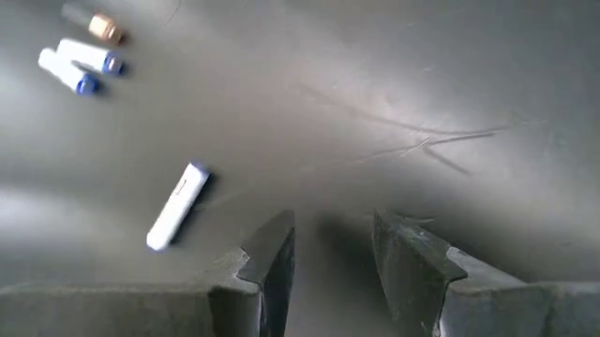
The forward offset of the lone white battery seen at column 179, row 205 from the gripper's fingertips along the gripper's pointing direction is 0.028 metres.
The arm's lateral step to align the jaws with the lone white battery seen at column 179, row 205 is 0.066 metres to the left.
